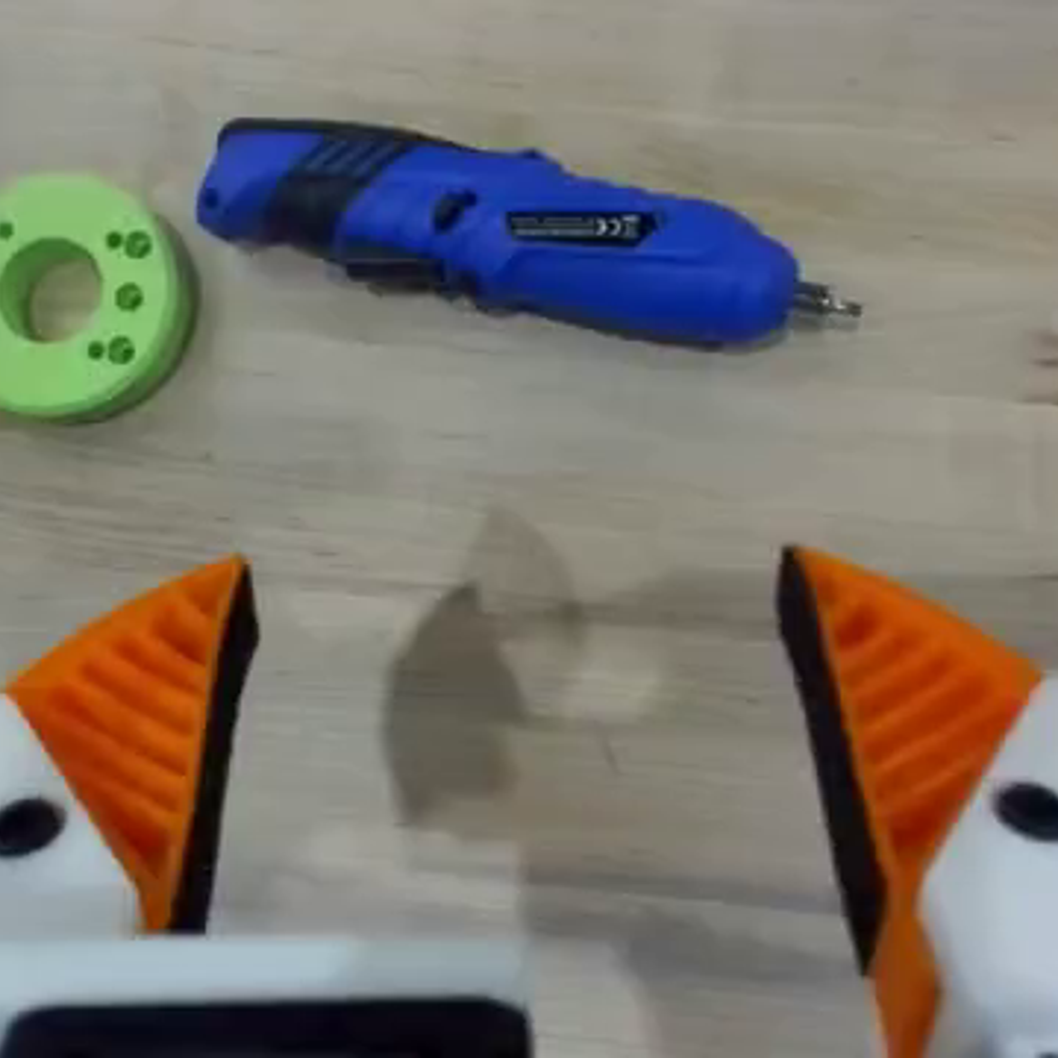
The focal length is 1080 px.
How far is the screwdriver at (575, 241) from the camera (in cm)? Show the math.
Real size ≈ 21.7 cm
Edges: (208, 174), (829, 288)
Size in the image = √((829 - 208)² + (288 - 174)²) = 631 px
Depth = focal length × real size / size in the image = 1080 × 21.7 / 631 = 37.1 cm
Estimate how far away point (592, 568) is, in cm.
37.5
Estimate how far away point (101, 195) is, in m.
0.379
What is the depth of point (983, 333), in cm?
37.8
